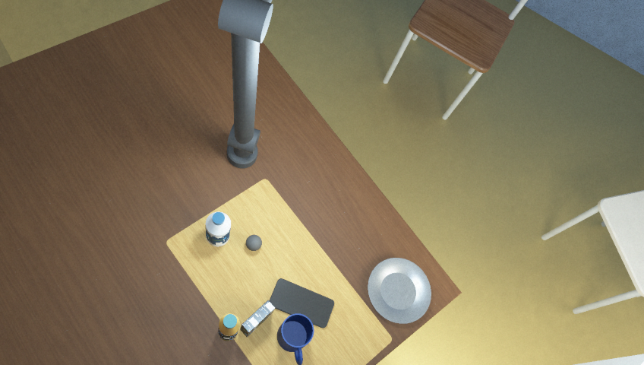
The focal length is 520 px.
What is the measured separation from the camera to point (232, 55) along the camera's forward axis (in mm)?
953

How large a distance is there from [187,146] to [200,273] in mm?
367

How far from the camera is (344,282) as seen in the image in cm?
140.2

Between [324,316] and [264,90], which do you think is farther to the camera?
[264,90]

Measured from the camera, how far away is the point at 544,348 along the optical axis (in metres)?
2.44

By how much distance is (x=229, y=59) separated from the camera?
1621 millimetres

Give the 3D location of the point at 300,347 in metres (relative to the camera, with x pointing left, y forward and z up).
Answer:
(0.050, 1.222, -0.383)

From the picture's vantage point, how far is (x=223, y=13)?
82.2 centimetres

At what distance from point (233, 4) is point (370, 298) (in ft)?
2.80

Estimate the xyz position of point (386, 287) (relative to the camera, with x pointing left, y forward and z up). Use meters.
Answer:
(-0.173, 1.415, -0.284)

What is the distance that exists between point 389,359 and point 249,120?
147.0 cm

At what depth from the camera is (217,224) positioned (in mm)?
1268

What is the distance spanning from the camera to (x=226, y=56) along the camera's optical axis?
5.327ft

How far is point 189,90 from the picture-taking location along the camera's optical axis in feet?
5.09

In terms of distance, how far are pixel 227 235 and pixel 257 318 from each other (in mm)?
225

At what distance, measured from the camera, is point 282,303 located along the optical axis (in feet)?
4.39

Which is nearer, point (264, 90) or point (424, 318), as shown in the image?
point (424, 318)

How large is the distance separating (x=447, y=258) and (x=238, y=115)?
64.34 inches

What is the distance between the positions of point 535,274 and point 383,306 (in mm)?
1498

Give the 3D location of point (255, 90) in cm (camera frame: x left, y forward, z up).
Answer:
(13.9, 109.6, 19.3)
